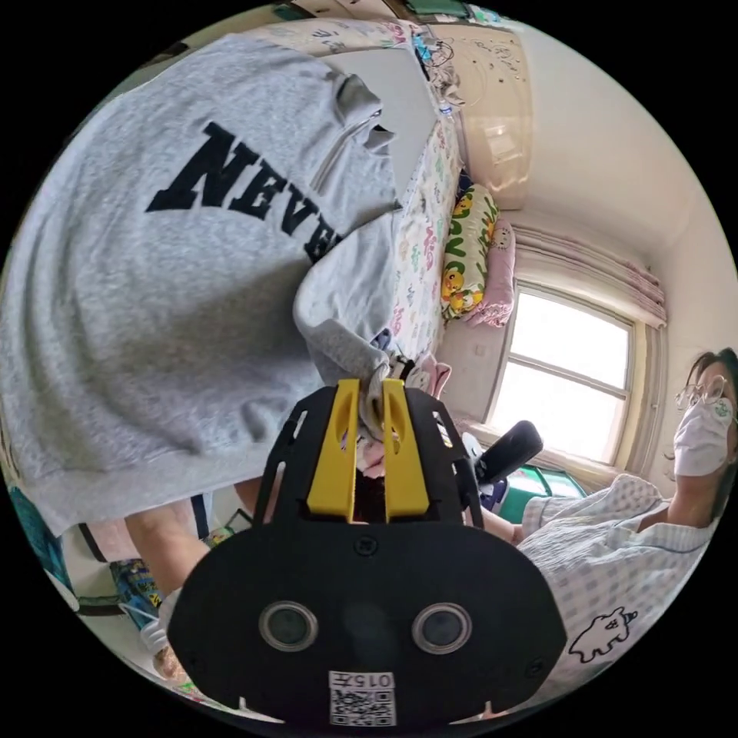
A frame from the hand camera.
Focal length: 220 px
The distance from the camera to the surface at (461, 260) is 1.19 m.
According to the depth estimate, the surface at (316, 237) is 0.29 m from the camera.
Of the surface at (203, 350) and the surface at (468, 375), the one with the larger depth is the surface at (468, 375).
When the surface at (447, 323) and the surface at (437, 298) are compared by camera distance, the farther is the surface at (447, 323).
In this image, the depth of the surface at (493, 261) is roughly 1.30 m.
